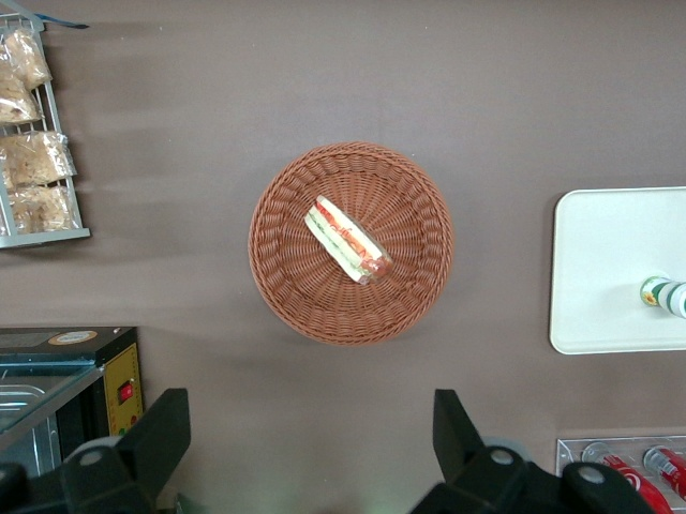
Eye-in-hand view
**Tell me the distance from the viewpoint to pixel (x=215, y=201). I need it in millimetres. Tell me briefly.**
Roughly 610 mm from the viewpoint.

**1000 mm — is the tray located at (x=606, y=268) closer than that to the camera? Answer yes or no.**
Yes.

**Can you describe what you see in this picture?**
Seen from above, a wicker basket holding a packaged sandwich sits on a grey surface, with bagged food in a grey rack, a black and yellow appliance, a white tray with a small bottle, red cans in a clear tray, and black gripper fingers around it.

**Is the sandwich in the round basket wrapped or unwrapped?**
Wrapped

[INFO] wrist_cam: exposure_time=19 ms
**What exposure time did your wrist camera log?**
19 ms

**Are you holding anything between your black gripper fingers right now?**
No

